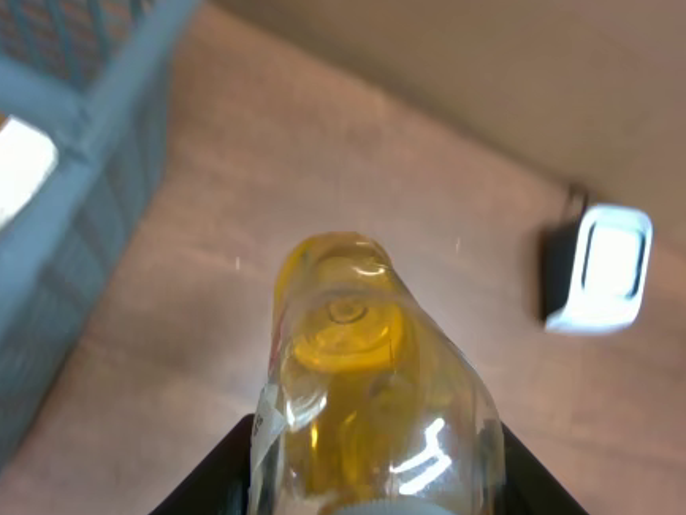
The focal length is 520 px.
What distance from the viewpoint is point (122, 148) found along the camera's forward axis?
0.319m

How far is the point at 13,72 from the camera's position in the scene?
1.562 ft

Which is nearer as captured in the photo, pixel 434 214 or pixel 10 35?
pixel 10 35

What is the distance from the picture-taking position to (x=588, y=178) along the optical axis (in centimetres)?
60.7

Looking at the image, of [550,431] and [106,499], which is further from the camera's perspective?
[550,431]

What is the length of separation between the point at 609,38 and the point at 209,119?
0.391 metres

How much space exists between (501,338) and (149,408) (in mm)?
359

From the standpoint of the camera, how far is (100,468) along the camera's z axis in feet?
1.447

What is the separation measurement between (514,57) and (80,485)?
552mm

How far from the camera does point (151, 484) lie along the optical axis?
446 mm

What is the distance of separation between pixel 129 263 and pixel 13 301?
27.4 centimetres

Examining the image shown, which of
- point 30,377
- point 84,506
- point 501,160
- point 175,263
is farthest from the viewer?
point 501,160

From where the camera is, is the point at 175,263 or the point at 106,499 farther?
the point at 175,263

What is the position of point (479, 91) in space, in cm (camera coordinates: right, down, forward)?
(14.9, -18.2, 55.7)

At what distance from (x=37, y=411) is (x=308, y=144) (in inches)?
14.00

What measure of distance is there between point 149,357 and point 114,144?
0.277 m

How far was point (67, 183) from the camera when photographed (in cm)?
22.5

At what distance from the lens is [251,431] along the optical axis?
3.34 inches

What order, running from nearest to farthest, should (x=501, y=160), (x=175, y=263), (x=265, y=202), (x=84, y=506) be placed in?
(x=84, y=506), (x=175, y=263), (x=265, y=202), (x=501, y=160)

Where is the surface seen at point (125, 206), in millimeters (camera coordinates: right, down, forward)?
(-170, -40, 414)

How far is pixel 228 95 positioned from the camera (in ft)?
1.836

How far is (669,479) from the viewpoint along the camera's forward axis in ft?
1.819

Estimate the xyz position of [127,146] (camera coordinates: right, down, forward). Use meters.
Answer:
(-0.132, -0.068, 0.325)
